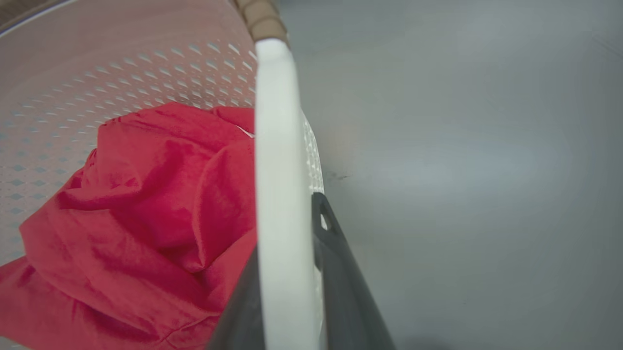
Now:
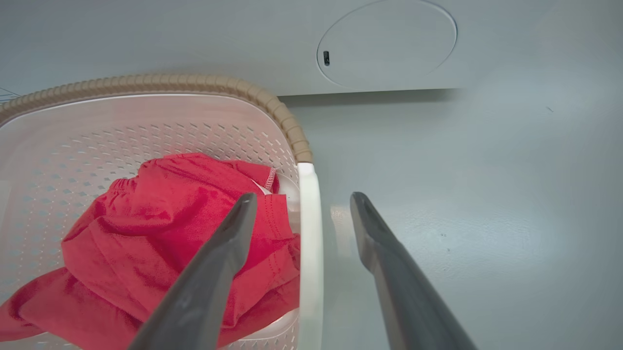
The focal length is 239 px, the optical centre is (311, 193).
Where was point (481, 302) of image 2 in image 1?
[526, 258]
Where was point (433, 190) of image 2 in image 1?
[459, 118]
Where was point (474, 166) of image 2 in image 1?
[515, 77]
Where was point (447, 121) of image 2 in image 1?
[473, 19]
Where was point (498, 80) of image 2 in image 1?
out of view
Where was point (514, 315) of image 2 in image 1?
[572, 271]
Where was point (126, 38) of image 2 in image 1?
out of view
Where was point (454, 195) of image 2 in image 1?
[487, 120]
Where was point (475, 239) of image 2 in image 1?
[519, 177]
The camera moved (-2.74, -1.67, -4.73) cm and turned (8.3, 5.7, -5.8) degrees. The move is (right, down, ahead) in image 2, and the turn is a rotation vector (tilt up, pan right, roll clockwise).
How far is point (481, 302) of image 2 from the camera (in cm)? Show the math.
In image 1: (526, 258)
Lens distortion: too large to triangulate
Depth ≈ 21.8 cm
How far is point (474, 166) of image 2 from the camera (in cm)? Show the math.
In image 1: (515, 77)
Lens distortion: too large to triangulate
Depth ≈ 23.9 cm
